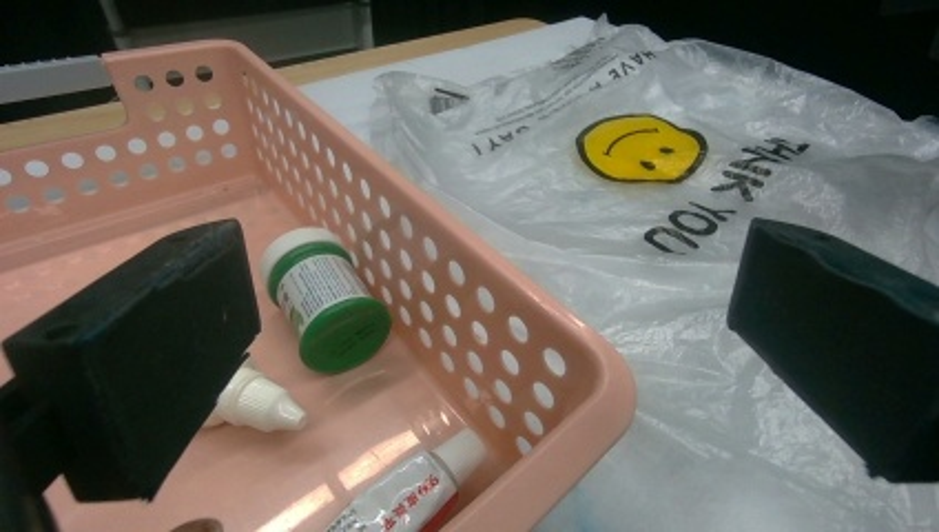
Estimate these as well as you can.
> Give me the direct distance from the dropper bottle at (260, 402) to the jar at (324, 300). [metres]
It's about 0.044 metres.
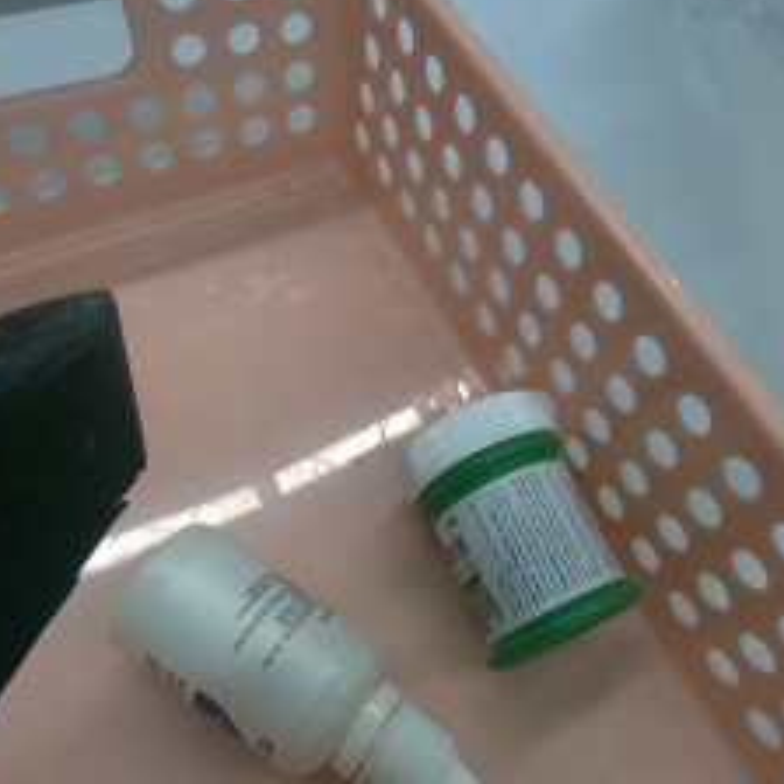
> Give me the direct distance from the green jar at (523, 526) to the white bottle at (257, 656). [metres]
It's about 0.061 metres.
